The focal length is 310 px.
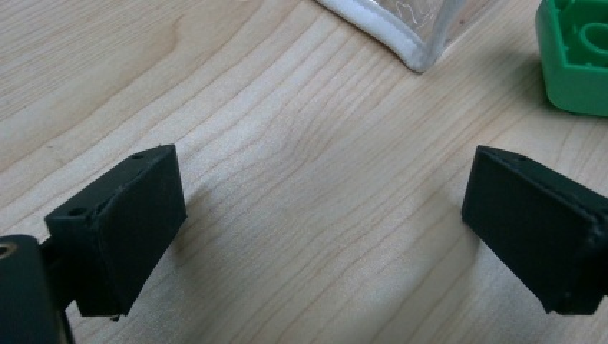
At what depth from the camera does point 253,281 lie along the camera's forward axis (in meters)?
0.088

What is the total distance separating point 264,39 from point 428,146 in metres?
0.075

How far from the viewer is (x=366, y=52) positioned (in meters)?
0.121

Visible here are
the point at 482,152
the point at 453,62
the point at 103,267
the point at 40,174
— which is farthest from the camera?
the point at 453,62

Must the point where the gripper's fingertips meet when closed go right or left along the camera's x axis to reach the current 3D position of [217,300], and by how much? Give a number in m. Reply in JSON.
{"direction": "left", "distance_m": 0.034}

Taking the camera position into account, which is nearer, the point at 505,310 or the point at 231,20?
the point at 505,310

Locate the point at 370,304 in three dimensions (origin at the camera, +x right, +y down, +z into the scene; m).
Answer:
(0.019, 0.037, 0.087)

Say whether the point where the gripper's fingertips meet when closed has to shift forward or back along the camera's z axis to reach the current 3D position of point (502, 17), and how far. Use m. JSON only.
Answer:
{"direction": "forward", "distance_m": 0.018}

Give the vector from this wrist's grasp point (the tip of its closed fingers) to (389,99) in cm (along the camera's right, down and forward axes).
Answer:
(2.1, -3.3, 0.1)

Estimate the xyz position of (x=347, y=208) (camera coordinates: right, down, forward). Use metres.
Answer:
(0.014, 0.012, 0.097)

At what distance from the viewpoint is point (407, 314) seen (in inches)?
3.38

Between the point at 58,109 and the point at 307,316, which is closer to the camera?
the point at 307,316

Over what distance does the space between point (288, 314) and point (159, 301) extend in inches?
1.41

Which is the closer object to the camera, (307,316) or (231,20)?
(307,316)

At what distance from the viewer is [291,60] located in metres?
0.119

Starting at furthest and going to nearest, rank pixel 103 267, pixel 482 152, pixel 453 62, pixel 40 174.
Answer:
pixel 453 62
pixel 40 174
pixel 482 152
pixel 103 267

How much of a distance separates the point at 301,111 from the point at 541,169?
71mm

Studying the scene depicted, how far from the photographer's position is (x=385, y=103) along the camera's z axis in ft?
0.369

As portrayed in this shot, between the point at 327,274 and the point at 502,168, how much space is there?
0.173 ft

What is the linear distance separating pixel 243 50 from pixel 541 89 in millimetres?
115

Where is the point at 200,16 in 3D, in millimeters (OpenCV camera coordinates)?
(-42, -64, 127)

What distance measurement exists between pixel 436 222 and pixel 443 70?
0.198 ft

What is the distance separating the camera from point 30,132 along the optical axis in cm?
10.5

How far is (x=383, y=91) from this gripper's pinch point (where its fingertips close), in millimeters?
41

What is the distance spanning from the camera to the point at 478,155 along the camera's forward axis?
80 mm

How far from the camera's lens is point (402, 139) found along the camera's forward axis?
0.107 m

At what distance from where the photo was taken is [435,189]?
0.100 metres
